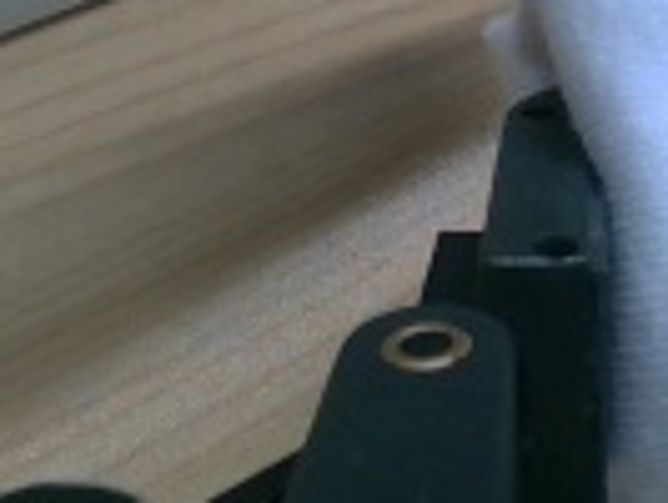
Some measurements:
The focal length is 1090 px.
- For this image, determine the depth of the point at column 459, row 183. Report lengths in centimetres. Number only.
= 19.0
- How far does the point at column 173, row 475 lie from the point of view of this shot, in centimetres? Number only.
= 17.0
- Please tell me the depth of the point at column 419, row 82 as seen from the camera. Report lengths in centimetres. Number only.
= 19.5
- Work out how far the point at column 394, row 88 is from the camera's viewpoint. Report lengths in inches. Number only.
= 7.6
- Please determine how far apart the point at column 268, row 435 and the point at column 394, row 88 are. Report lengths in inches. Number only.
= 2.4
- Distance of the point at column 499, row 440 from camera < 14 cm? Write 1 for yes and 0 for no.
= 1
